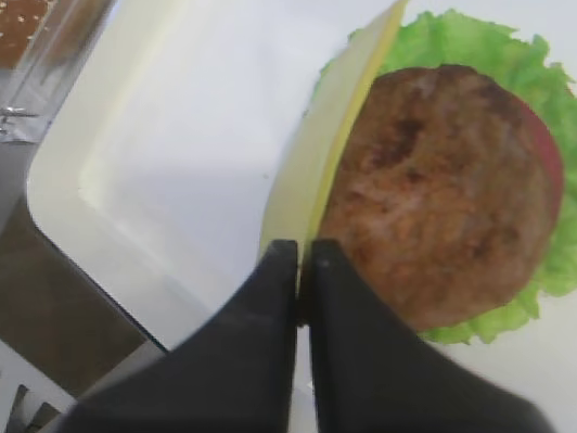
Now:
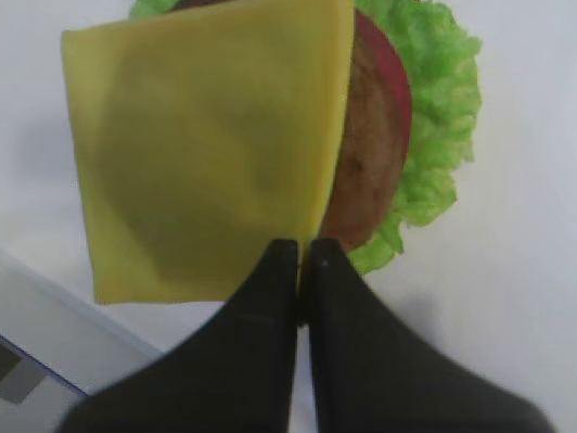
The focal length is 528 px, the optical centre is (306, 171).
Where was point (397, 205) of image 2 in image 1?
[538, 274]
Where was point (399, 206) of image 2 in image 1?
[539, 275]
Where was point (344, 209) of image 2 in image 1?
[497, 270]
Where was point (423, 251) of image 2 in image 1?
[553, 320]
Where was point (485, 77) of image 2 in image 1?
out of view
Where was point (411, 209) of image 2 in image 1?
[549, 279]
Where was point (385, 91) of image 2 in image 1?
[544, 172]
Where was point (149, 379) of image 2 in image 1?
on the gripper
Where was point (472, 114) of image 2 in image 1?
out of view
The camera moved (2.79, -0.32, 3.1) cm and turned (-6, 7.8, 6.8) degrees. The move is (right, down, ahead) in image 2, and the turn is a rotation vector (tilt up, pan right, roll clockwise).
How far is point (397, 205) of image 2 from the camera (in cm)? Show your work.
In image 1: (538, 274)
Lens distortion: small
With the camera's turn undone = (538, 274) rotated by (6, -7.8, -6.8) degrees = (461, 192)
Shift in x = 461 - 397 = 64 px
Pixels from centre = 461 - 306 = 155 px
Depth = (focal length * move right - pixels from centre * move ahead) / shift = (528 * 2.79 - 155 * 3.1) / 64 = (1473.12 - 480.5) / 64 = 992.62 / 64 = 15.5 cm
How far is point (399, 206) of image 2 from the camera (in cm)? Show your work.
In image 1: (539, 275)
Lens distortion: small
With the camera's turn undone = (539, 275) rotated by (6, -7.8, -6.8) degrees = (462, 193)
Shift in x = 462 - 399 = 63 px
Pixels from centre = 462 - 306 = 156 px
Depth = (focal length * move right - pixels from centre * move ahead) / shift = (528 * 2.79 - 156 * 3.1) / 63 = (1473.12 - 483.6) / 63 = 989.52 / 63 = 15.7 cm
